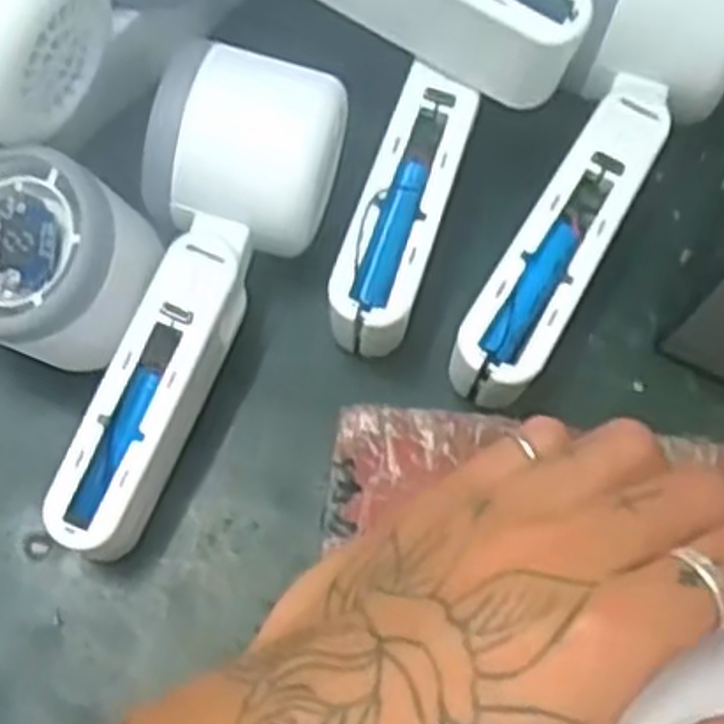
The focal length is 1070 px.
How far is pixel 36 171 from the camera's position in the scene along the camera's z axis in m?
0.317

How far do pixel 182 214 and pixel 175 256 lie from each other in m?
0.022

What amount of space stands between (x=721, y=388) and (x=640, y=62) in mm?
109

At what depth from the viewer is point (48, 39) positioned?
308 millimetres

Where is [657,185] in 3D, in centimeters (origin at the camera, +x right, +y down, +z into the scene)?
(10.3, -6.0, 39.1)

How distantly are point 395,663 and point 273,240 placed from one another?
0.507 feet

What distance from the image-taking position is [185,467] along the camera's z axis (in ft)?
1.148

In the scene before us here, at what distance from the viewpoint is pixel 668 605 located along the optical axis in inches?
9.40

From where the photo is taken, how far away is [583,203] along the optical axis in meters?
0.346

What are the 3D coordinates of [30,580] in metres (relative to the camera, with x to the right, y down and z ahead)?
(-0.107, 0.070, 0.335)

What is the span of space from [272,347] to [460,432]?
0.081 metres

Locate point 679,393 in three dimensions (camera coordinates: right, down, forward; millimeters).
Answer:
(106, 11, 368)

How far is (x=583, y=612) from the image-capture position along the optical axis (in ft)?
0.767

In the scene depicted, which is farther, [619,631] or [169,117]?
[169,117]

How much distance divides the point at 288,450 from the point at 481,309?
79 millimetres

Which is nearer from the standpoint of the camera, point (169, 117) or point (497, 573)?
point (497, 573)

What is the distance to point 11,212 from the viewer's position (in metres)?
0.319

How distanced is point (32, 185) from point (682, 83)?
20.6 centimetres

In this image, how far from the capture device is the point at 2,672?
12.77 inches

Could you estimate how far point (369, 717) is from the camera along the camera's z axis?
0.239 meters
